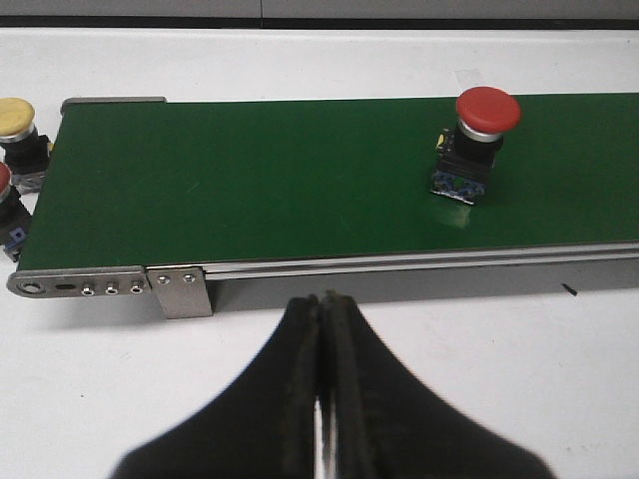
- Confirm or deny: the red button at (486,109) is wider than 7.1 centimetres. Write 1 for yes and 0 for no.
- 0
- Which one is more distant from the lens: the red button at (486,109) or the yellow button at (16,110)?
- the yellow button
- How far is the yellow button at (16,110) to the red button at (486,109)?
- 33.3 centimetres
